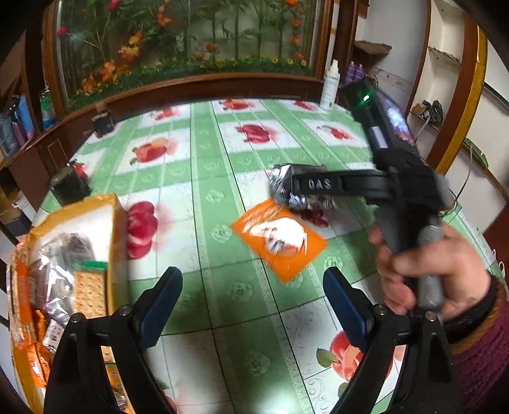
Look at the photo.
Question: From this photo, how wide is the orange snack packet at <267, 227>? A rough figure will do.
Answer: 5 centimeters

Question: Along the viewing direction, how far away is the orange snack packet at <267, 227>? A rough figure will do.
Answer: 20 centimeters

